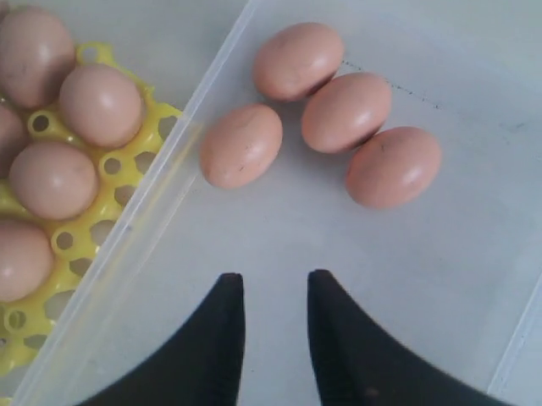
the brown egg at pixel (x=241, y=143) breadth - 6 centimetres
